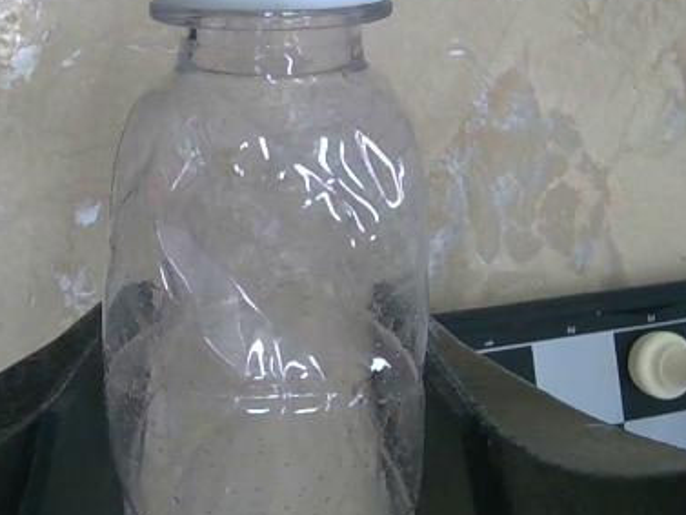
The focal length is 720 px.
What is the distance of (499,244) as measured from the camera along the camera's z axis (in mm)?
303

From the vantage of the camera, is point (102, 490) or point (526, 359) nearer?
point (102, 490)

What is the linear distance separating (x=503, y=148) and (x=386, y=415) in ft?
0.75

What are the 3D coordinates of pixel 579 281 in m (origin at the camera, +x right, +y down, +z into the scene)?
(0.099, 0.010, 0.314)

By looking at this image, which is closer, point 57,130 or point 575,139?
point 57,130

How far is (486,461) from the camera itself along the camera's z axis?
7.4 cm

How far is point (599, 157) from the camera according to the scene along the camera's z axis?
12.51 inches

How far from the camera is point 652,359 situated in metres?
0.29

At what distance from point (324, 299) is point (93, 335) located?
0.04 m

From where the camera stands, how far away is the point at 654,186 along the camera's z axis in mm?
326

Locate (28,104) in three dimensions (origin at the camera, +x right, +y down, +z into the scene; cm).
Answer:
(-11.4, -5.5, 24.8)

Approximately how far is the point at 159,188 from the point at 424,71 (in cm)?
22.5

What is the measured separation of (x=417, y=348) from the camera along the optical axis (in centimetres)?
10.3

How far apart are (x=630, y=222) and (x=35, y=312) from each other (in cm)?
24.8

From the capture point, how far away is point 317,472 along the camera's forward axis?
0.09 meters

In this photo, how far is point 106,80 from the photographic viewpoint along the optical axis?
25.6 cm

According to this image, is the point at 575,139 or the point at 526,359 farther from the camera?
the point at 575,139
